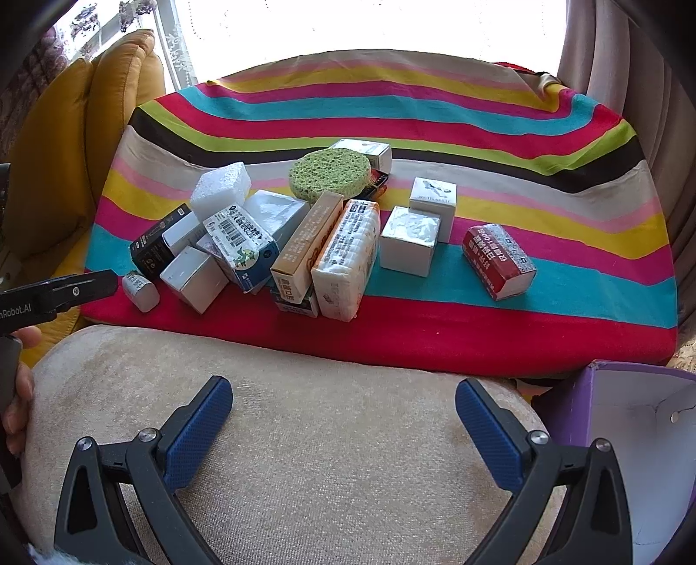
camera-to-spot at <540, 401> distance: 15.9 centimeters.
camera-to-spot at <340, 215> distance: 18.4 centimeters.
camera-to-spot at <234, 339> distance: 18.5 centimeters.
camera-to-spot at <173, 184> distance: 33.9 centimeters.
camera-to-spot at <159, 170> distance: 32.3 centimeters.
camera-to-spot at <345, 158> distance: 23.3 centimeters.
